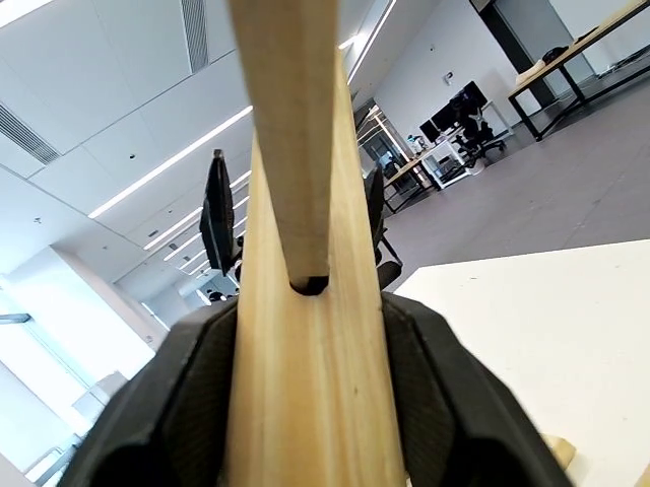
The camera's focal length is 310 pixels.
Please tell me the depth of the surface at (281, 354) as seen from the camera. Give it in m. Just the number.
0.077
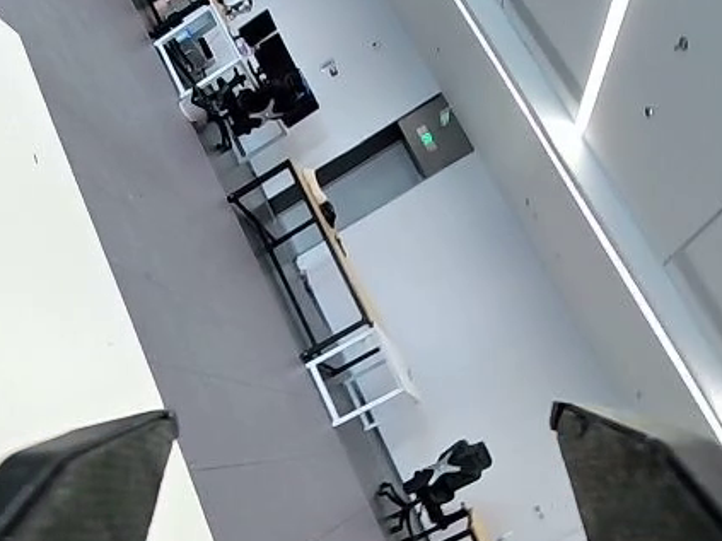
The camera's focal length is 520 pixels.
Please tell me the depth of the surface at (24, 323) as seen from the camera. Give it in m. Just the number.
0.433
